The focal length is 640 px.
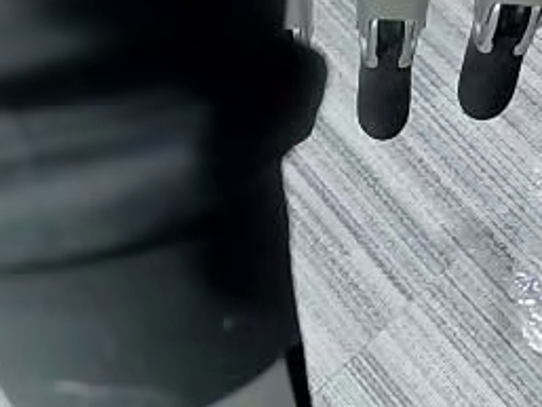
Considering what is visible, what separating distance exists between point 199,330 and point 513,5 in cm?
8.7

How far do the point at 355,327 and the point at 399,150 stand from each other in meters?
0.187

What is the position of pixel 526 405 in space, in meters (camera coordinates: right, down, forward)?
(0.230, 0.183, 0.552)

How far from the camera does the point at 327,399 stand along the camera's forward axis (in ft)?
2.124

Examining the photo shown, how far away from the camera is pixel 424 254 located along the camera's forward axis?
2.020 ft

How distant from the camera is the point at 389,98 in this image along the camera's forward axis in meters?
0.152

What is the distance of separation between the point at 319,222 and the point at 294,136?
623 mm

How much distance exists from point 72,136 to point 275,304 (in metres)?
0.026

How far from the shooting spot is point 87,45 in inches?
1.87

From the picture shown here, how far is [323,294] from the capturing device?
2.182 ft

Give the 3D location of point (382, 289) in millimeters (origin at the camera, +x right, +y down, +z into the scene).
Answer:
(112, 86, 633)

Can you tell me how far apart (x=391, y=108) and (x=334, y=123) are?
532 mm

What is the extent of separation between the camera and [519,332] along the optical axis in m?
0.563

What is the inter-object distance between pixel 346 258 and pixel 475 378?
175 mm

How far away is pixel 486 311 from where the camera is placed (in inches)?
22.81

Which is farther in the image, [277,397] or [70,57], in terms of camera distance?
[277,397]

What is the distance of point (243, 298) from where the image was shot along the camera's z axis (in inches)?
2.40

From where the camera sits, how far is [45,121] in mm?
50

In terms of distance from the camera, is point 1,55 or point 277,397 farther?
point 277,397

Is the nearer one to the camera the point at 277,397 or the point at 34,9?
the point at 34,9

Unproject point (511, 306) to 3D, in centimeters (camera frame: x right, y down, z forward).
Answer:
(22.2, 9.5, 56.9)
